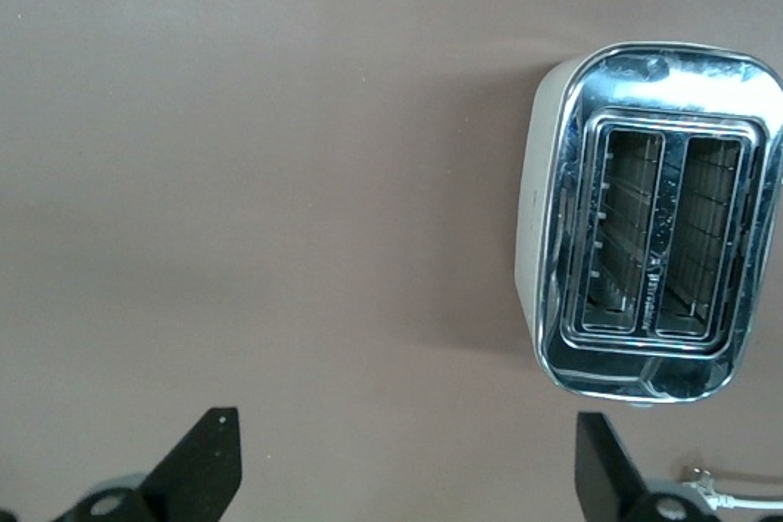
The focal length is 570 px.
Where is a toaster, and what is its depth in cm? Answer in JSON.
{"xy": [652, 242], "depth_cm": 38.3}
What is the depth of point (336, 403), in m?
0.61
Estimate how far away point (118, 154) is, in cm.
55.7
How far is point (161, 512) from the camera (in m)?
0.11
